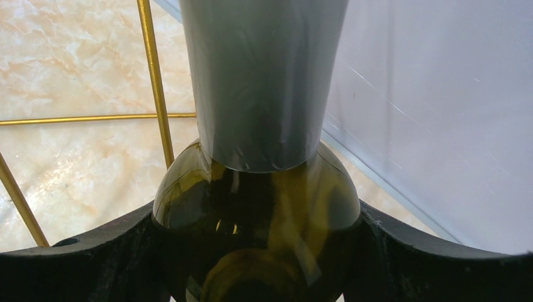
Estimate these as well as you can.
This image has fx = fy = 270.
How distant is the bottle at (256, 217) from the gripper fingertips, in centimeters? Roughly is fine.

~7 centimeters

